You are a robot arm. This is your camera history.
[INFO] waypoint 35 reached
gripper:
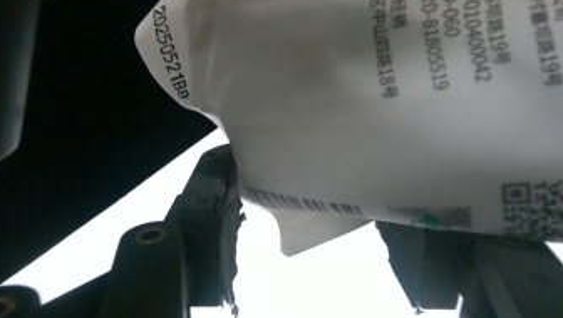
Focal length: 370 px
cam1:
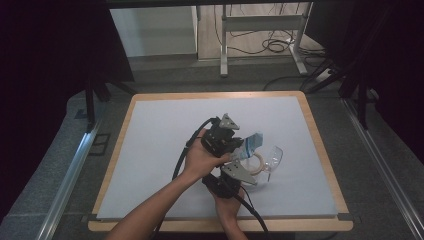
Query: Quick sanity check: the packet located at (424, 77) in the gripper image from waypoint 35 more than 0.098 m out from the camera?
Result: no
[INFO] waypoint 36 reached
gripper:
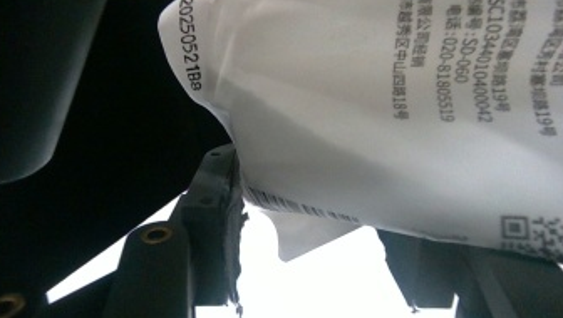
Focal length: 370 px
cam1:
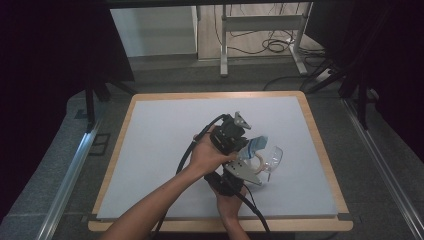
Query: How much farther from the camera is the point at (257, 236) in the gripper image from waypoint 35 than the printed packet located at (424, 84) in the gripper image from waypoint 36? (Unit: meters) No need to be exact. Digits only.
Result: 0.22
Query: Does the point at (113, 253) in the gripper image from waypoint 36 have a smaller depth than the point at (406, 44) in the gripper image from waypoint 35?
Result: no
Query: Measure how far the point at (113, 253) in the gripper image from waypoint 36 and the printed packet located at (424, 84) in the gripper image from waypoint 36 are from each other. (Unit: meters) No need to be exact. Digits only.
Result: 0.40
